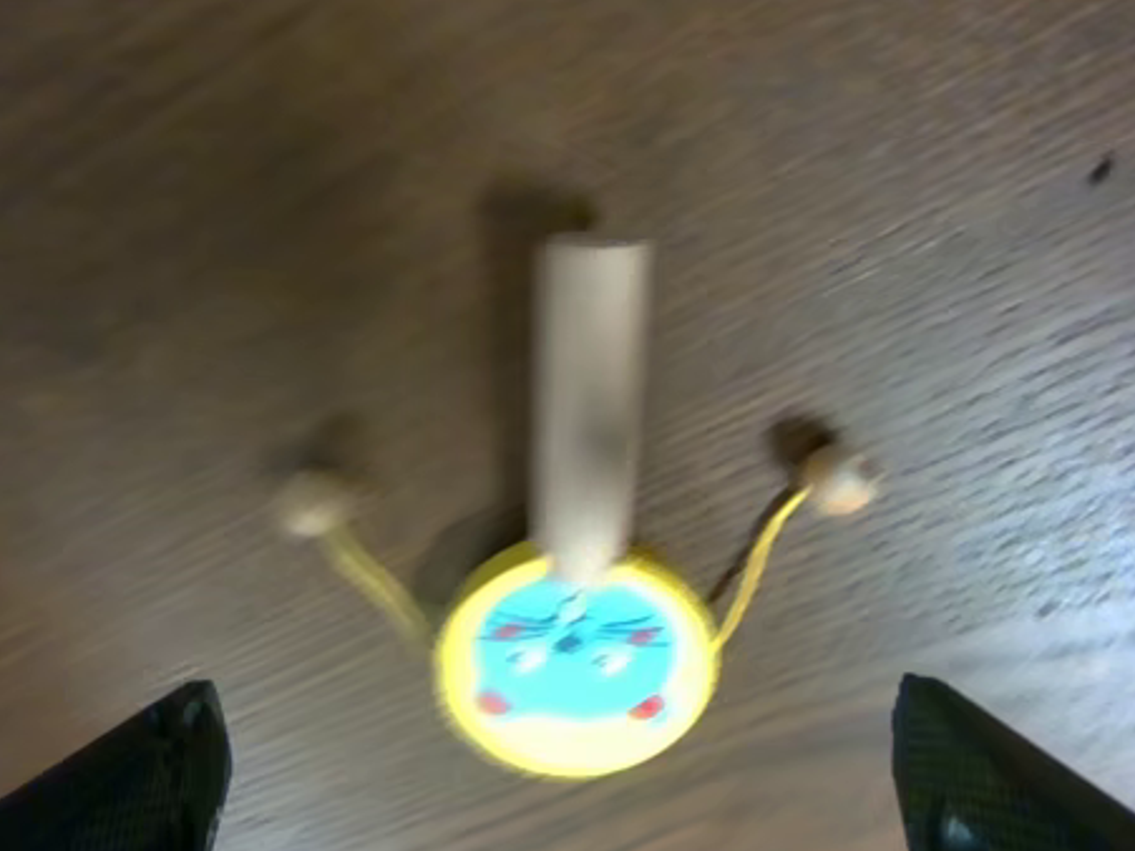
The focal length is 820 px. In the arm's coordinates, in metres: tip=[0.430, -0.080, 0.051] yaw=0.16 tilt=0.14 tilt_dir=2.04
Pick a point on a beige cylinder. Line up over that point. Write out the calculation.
Beige cylinder: at (592, 268)
Going straight down, the gripper lands at: (551, 555)
Offset right in the picture ~ 0.006 m
Offset up in the picture ~ 0.048 m
Picture right, in the arm's axes = (cos(yaw), sin(yaw)) = (cos(0.16), sin(0.16)) = (0.987, 0.159)
Picture up, in the arm's axes = (-sin(yaw), cos(yaw)) = (-0.159, 0.987)
Move = offset right * picture right + offset up * picture up = 0.006 * (0.987, 0.159) + 0.048 * (-0.159, 0.987) = (-0.002, 0.048) m
Target = tip + move = (0.430, -0.080) + (-0.002, 0.048) = (0.428, -0.032) m
Distance to move = sqrt((-0.002)**2 + 0.048**2) = 0.048 m
Lined up to begin with (within 0.02 m)? 0.048 >= 0.02, so no
